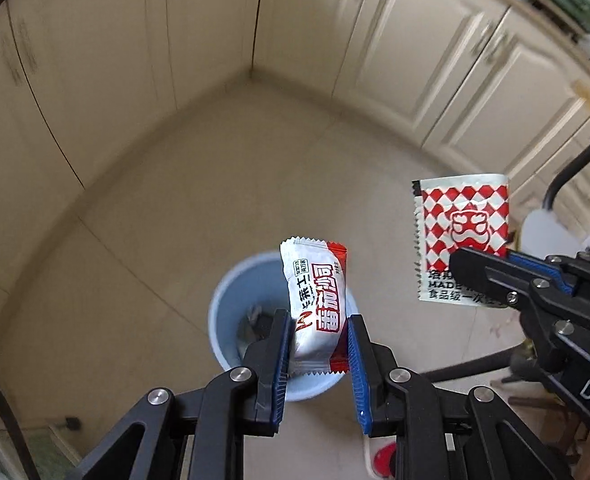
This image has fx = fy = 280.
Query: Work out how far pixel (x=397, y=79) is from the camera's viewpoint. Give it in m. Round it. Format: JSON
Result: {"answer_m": 0.83}
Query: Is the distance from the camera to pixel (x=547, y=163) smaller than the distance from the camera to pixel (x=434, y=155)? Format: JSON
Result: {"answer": true}
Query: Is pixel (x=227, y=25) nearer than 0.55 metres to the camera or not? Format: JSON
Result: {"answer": false}
